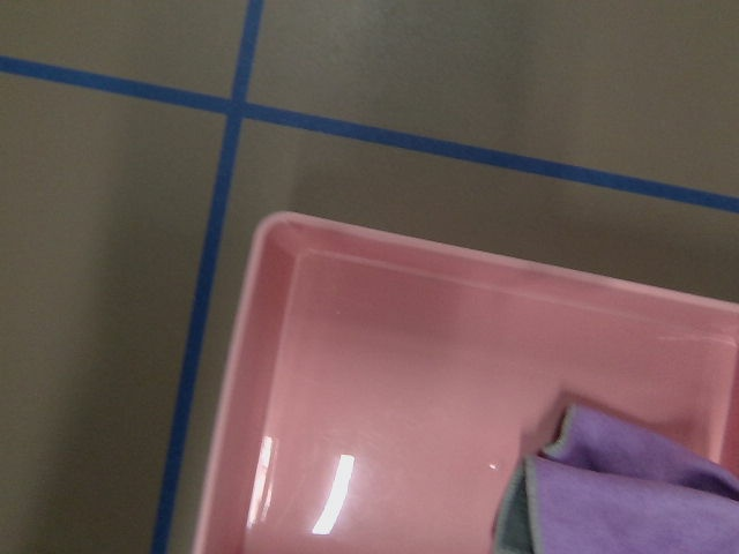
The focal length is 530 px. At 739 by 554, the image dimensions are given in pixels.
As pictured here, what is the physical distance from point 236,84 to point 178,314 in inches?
6.04

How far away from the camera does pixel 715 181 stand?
361 millimetres

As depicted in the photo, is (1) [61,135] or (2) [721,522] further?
(1) [61,135]

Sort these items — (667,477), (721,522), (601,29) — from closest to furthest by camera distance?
(721,522) → (667,477) → (601,29)

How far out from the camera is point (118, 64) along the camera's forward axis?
13.54 inches

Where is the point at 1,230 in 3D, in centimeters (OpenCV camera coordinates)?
(-23.6, -2.9, 34.0)

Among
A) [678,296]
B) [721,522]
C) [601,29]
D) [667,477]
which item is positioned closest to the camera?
[678,296]

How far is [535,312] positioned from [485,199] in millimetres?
82

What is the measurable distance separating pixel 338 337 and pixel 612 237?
0.637ft

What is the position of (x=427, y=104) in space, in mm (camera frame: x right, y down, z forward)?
(38, -113, 352)

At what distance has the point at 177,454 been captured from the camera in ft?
1.124

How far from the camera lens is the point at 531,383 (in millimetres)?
351

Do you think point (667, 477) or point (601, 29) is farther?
point (601, 29)

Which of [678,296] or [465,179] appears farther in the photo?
[465,179]

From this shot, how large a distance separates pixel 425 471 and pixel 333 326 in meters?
0.112

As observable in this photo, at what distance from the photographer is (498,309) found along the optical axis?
35.0cm

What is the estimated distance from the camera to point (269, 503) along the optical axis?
343 millimetres

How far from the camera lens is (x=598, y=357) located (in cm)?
35.4

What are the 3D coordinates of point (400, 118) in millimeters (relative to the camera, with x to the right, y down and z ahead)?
(19, -103, 351)

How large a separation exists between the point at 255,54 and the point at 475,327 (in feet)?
0.749

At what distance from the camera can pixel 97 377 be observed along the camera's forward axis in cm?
34.2

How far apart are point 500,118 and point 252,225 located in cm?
17.8

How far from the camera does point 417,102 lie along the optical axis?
0.352 meters
